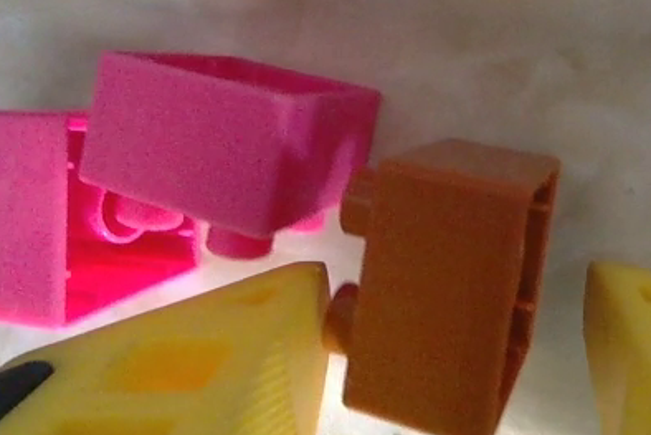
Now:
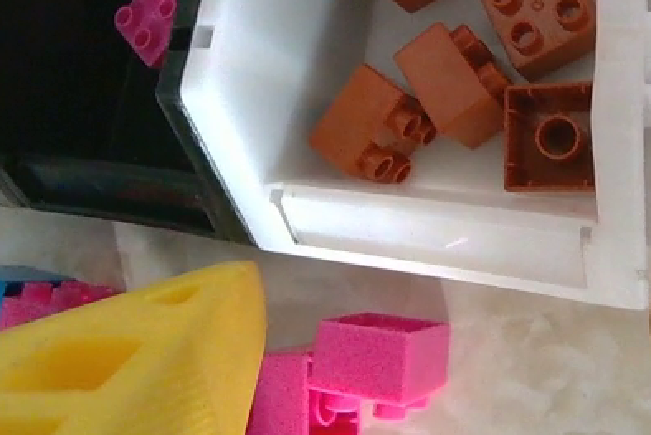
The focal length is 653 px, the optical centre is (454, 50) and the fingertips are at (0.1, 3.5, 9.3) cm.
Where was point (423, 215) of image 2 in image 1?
out of view
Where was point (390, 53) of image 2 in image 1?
out of view
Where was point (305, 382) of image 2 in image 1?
[64, 167]
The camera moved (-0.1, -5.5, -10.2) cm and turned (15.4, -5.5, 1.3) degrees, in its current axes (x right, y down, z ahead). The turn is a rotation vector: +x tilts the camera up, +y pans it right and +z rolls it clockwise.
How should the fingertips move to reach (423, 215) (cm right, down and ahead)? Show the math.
Match in image 1: out of view, so can't triangulate
Depth ≈ 17.7 cm
Right of the camera = (x - centre x) · depth / focal length = (423 - 454) · 17.7 / 653 = -0.8 cm
Down from the camera = (y - centre y) · depth / focal length = (215 - 50) · 17.7 / 653 = 4.5 cm
From the fingertips = (right, down, depth) - fingertips = (-0.8, 4.5, 17.7) - (0.1, 3.5, 9.3) = (-0.9, 1.0, 8.4) cm
Between the fingers? no
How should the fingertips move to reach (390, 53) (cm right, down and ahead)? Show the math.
Match in image 1: out of view, so can't triangulate
Depth ≈ 24.2 cm
Right of the camera = (x - centre x) · depth / focal length = (390 - 454) · 24.2 / 653 = -2.4 cm
Down from the camera = (y - centre y) · depth / focal length = (53 - 50) · 24.2 / 653 = 0.1 cm
From the fingertips = (right, down, depth) - fingertips = (-2.4, 0.1, 24.2) - (0.1, 3.5, 9.3) = (-2.5, -3.4, 14.9) cm
Between the fingers? no
